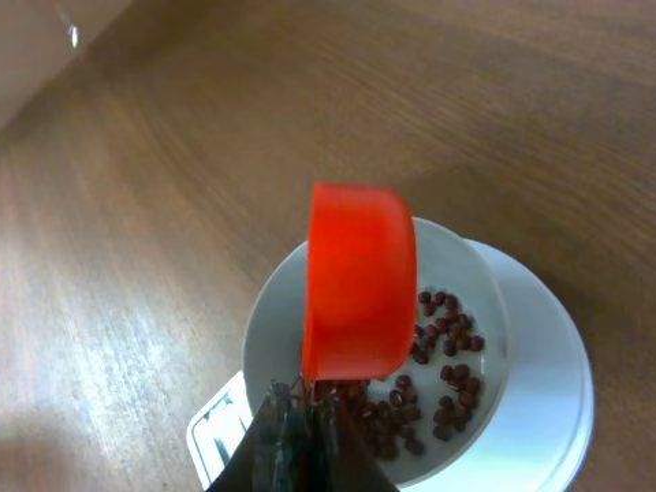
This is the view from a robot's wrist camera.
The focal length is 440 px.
> How much distance separates the camera from the spot at pixel (350, 44) in mm?
approx. 438 mm
> Distance of the spot at pixel (233, 345) from the lens in mm?
approx. 323 mm
> Which of the spot at pixel (175, 405) and the spot at pixel (442, 230) is at the greater distance from the camera?
the spot at pixel (175, 405)
> Depth to the spot at pixel (97, 345), please. (in mm)
approx. 385 mm
> I'd like the distance from the camera to the spot at pixel (168, 325). (in mm)
approx. 360 mm
> Please report the distance between the lens and the spot at pixel (174, 269). (in mm)
approx. 389 mm
> dist the spot at pixel (175, 405) to the spot at pixel (174, 269) in mm?
approx. 121 mm
